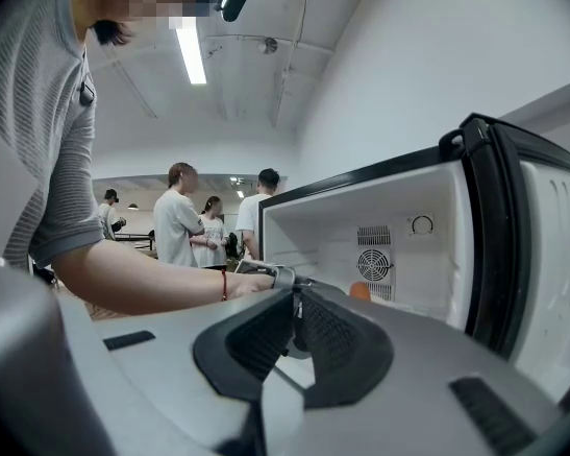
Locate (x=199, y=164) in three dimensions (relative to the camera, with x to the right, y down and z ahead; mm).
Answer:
(-1438, -1034, 2326)

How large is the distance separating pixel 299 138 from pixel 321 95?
90.8 cm

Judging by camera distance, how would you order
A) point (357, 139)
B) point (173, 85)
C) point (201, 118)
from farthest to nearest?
point (201, 118) → point (173, 85) → point (357, 139)

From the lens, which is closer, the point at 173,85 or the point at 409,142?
the point at 409,142

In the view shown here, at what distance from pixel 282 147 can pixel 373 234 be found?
2.64 metres

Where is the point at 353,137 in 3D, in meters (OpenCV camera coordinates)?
(0.546, -0.716, 1.064)

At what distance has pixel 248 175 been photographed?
2.52m

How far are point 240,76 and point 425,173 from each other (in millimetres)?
2475

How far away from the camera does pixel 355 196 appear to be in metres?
0.23

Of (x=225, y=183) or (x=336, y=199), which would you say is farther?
(x=225, y=183)

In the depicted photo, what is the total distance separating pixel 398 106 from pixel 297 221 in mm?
891

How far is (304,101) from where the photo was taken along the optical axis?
191.7 cm

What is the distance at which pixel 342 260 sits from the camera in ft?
1.45

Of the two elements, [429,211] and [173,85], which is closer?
[429,211]

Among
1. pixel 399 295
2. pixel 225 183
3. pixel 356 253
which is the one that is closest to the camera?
pixel 399 295

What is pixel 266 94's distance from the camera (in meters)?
1.92

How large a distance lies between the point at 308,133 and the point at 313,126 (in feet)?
0.52

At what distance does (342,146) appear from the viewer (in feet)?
4.07

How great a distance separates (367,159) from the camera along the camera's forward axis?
3.120 feet

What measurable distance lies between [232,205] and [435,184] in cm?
438.8

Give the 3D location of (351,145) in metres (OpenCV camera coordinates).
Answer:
(0.539, -0.662, 1.107)

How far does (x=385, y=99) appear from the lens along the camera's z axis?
67.7 centimetres

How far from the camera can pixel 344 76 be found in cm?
100.8
